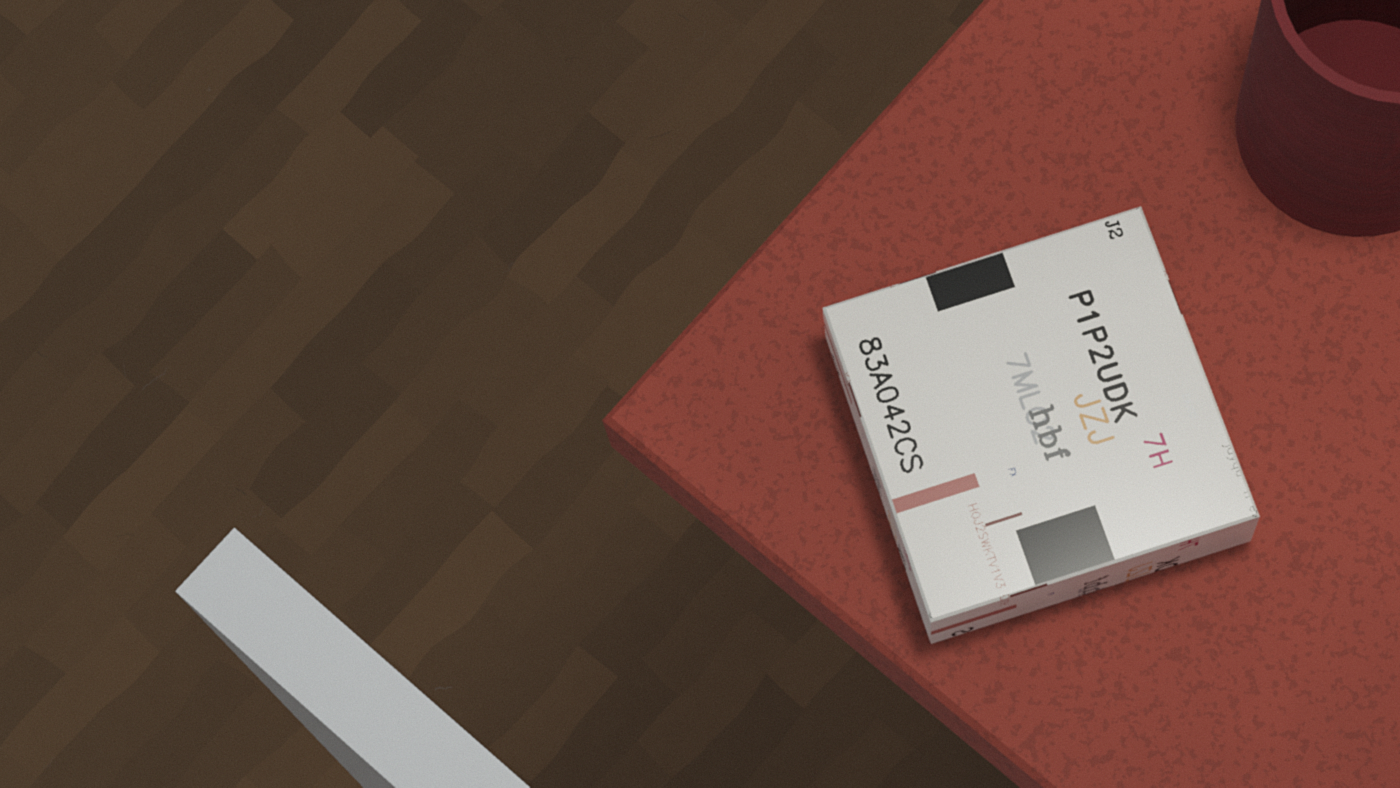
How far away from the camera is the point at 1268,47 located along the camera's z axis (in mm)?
819

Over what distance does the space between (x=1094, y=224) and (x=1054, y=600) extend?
0.103 meters

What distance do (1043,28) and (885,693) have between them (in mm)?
667

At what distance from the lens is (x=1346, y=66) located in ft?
2.933

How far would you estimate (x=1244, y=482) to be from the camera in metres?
0.837

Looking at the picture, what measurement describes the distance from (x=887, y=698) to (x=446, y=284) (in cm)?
30.9

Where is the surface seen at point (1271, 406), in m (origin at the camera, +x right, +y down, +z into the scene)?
(0.157, 0.003, 0.870)

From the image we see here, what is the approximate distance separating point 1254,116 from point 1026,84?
73 mm

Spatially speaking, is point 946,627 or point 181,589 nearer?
point 181,589

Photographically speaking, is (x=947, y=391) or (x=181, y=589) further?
(x=947, y=391)

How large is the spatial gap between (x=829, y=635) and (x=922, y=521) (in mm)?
702

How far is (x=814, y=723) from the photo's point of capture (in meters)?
1.525

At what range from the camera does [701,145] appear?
1619mm

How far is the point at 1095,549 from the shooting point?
834 millimetres

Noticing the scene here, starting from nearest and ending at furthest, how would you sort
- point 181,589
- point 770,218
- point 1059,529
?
point 181,589 → point 1059,529 → point 770,218

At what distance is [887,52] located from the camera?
1.627 meters

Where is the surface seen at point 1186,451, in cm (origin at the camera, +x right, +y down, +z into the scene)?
(12.9, 1.5, 84.0)

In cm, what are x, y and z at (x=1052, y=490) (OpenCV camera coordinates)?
(9.4, 2.6, 84.0)

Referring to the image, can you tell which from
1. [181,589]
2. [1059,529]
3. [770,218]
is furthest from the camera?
[770,218]

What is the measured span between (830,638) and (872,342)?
2.277ft

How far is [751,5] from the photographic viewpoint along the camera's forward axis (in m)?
1.640

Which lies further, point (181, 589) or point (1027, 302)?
point (1027, 302)

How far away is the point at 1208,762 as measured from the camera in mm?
842
